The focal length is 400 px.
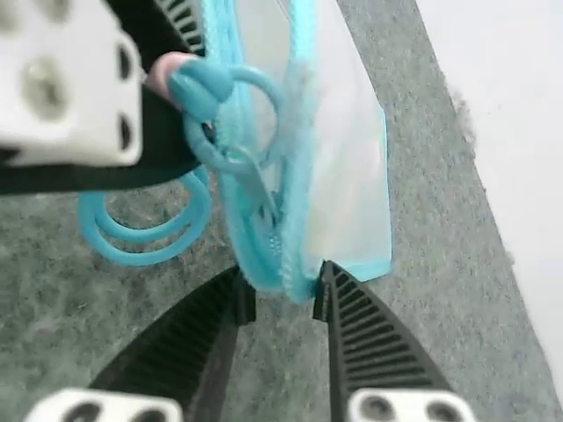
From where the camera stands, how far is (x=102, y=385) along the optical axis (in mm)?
77

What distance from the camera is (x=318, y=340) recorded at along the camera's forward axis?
0.246 m

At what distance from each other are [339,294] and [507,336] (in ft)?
1.151

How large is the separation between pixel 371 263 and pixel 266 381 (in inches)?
4.24

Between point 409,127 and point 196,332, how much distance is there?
0.310 meters

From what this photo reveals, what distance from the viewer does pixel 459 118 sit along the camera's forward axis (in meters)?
0.414

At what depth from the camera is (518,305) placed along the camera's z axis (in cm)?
41.4

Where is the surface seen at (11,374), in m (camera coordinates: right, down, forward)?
(-0.107, 0.063, 0.151)

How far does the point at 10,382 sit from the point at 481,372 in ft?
1.155

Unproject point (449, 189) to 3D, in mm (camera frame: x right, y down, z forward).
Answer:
(152, -21, 380)

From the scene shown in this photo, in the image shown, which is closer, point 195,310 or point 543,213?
point 195,310

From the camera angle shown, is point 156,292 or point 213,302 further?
point 156,292

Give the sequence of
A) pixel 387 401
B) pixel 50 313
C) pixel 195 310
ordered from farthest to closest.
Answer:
pixel 50 313 → pixel 195 310 → pixel 387 401

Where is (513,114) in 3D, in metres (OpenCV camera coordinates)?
(0.215, -0.093, 0.383)

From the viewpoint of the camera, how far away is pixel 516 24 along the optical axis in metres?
0.359

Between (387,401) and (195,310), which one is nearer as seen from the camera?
(387,401)

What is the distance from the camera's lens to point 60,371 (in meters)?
0.161

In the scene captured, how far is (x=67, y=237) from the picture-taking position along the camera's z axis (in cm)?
17.3

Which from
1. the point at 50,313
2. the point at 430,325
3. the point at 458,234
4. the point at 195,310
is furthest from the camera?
the point at 458,234

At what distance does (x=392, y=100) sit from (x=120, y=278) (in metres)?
0.270

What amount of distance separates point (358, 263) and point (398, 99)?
0.173 meters

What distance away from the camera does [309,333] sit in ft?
0.793

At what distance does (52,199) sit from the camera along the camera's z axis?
0.173 metres
